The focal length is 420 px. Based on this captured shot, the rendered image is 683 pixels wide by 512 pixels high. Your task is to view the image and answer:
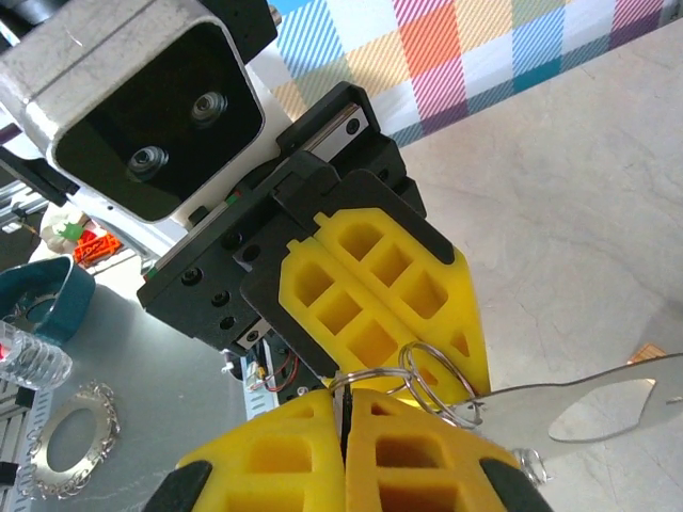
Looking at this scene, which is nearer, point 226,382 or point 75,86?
point 75,86

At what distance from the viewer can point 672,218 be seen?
1.595 feet

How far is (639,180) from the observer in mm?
528

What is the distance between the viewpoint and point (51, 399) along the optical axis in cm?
66.3

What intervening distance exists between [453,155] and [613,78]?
26.7cm

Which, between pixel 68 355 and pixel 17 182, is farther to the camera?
pixel 17 182

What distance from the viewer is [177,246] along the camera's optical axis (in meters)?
0.13

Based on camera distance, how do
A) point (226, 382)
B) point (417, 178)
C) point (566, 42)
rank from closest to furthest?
point (226, 382), point (417, 178), point (566, 42)

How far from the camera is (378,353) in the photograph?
0.11 metres

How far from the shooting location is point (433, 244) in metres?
0.12

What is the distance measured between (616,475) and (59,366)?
757mm

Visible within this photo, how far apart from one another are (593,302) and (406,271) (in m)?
0.44

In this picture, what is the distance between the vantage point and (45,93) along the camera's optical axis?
7.7 cm

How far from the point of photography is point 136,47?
78 millimetres

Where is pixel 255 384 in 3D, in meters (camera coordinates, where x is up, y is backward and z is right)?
(-0.166, -0.547, -0.106)

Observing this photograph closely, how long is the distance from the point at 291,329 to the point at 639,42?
2.697ft

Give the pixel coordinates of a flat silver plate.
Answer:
(582, 398)

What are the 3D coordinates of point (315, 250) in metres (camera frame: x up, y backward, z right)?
(0.002, -0.120, -0.006)
